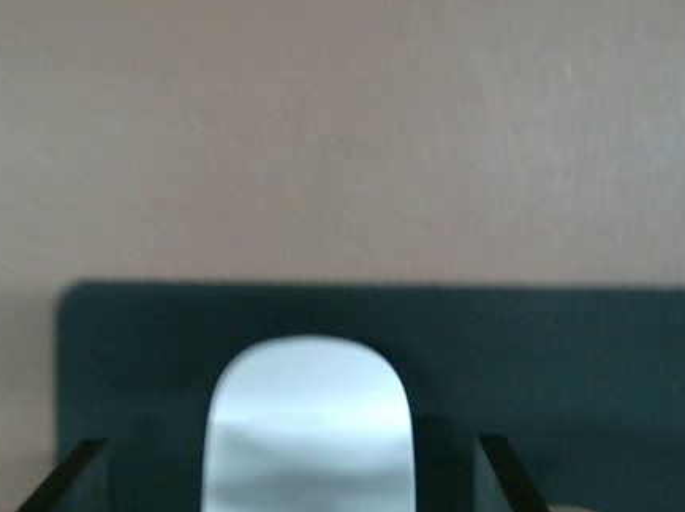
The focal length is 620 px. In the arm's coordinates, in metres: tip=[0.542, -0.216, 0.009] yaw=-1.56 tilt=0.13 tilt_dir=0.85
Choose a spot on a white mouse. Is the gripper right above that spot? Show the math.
White mouse: pixel (309, 465)
Where the gripper would land: (297, 447)
Gap right in the image ≈ 0.004 m
Gap up in the image ≈ -0.005 m
Image right, in the arm's axes = (cos(yaw), sin(yaw)) = (cos(-1.56), sin(-1.56)) = (0.011, -1.000)
Image up, in the arm's axes = (-sin(yaw), cos(yaw)) = (1.000, 0.011)
Move = gap right * image right + gap up * image up = 0.004 * (0.011, -1.000) + (-0.005) * (1.000, 0.011) = (-0.005, -0.004) m
Target = tip + move = (0.542, -0.216) + (-0.005, -0.004) = (0.537, -0.220) m
Length of the move = sqrt((-0.005)^2 + (-0.004)^2) = 0.006 m
Lined up (within 0.02 m)? 0.006 < 0.02, so yes
